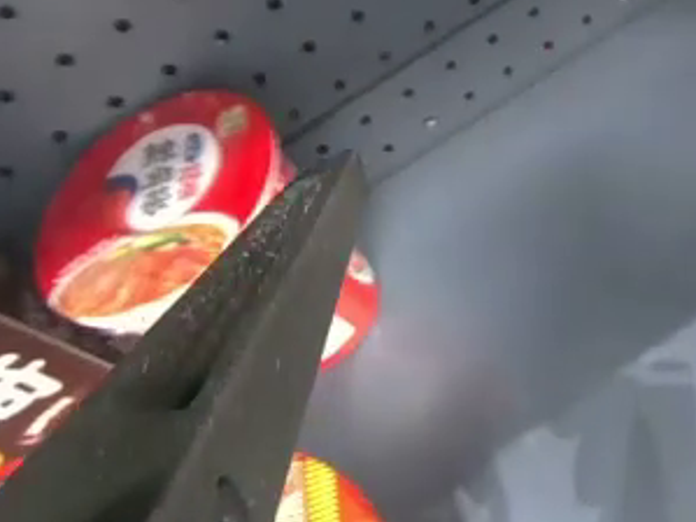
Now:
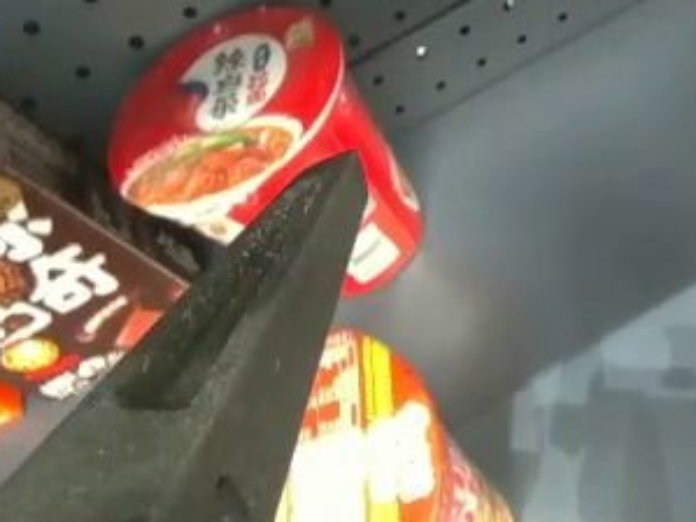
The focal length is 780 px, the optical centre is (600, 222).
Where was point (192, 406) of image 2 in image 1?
on the gripper
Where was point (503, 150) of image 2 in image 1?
[456, 211]
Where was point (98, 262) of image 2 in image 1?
[37, 366]
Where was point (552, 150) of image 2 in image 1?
[506, 209]
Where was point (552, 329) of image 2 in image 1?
[514, 401]
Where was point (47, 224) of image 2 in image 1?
out of view
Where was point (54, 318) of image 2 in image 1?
out of view
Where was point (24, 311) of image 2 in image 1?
out of view
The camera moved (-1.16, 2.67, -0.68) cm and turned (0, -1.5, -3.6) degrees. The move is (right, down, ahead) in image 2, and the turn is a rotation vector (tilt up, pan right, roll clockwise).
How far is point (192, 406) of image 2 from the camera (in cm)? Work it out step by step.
Same point in image 1: it moves with the camera, so can't triangulate
Depth ≈ 7.2 cm
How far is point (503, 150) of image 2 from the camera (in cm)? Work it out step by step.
Same point in image 1: (456, 211)
Lens distortion: small
Corrected for the turn = (456, 211) rotated by (0, 1.5, 3.6) degrees = (478, 203)
Parallax in y = 203 - 150 = 53 px
Pixels from centre = 203 - 222 = -19 px
Depth = (focal length · move down - pixels from centre · move ahead) / parallax = (780 · 2.67 - (-19) · (-0.68)) / 53 = (2082.6 - 12.92) / 53 = 2069.68 / 53 = 39.1 cm
